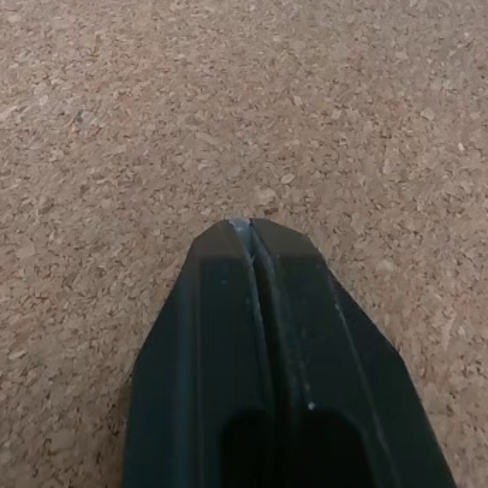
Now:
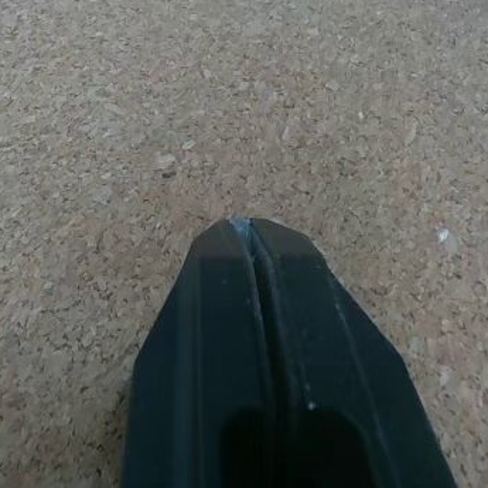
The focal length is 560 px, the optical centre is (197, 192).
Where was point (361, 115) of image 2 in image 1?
[461, 147]
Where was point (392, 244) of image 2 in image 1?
out of view
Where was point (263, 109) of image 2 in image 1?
[360, 140]
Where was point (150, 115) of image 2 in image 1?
[244, 145]
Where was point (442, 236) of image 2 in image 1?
out of view
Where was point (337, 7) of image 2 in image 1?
[423, 28]
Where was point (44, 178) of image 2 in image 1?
[142, 214]
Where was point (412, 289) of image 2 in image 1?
out of view
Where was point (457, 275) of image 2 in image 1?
out of view
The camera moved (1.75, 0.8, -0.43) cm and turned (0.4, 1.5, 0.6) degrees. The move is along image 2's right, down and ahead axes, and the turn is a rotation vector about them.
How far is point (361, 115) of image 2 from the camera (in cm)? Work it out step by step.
Match in image 1: (461, 147)
Lens distortion: small
Corrected for the turn = (461, 147) rotated by (-0.4, -1.5, -0.6) degrees = (443, 149)
Shift in x = 443 - 361 = 82 px
Pixels from centre = 443 - 197 = 246 px
Depth = (focal length * move right - pixels from centre * move ahead) / shift = (560 * 1.75 - 246 * (-0.43)) / 82 = (980 - (-105.78)) / 82 = 1085.78 / 82 = 13.2 cm
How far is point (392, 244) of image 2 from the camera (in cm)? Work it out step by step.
Match in image 1: out of view, so can't triangulate
Estimated depth ~ 10.7 cm
